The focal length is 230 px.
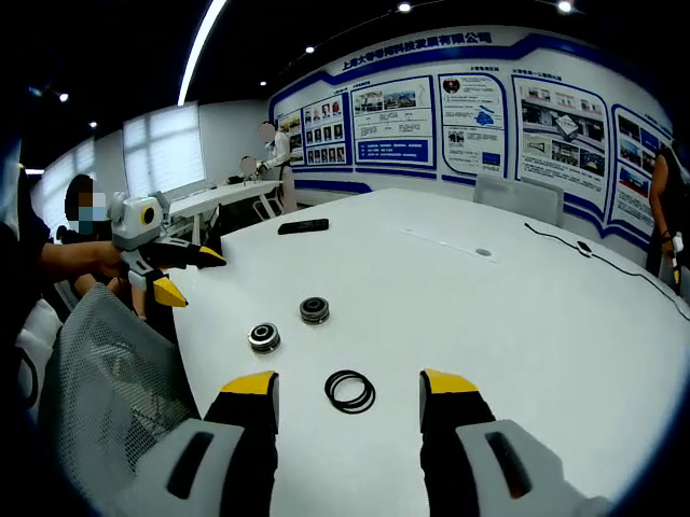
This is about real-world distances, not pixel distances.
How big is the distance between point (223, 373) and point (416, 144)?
2.54 metres

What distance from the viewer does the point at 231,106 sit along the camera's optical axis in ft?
10.29

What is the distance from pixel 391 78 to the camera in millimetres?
1879

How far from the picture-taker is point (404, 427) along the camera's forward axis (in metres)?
0.17

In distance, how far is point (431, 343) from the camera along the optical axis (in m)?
0.27

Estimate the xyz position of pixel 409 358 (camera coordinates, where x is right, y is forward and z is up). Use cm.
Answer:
(7.0, 24.8, -10.8)

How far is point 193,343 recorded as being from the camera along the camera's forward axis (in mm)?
270

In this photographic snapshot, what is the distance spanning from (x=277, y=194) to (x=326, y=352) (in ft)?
7.57

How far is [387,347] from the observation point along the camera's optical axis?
26.7 cm

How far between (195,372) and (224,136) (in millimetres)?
4507

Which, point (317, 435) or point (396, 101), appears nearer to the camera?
point (317, 435)

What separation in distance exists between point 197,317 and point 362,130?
286.1cm

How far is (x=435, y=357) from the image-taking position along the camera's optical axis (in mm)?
245

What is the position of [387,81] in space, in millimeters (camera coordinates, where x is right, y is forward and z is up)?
(434, 1936, 2112)

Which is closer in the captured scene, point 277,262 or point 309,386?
point 309,386

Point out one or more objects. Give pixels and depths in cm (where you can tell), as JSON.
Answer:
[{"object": "phone", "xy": [304, 226], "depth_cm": 66.7}, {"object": "table", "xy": [508, 312], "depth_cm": 29.3}, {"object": "rings", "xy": [352, 393]}]

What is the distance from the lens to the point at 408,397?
20.0 cm

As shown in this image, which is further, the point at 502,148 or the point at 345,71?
the point at 345,71
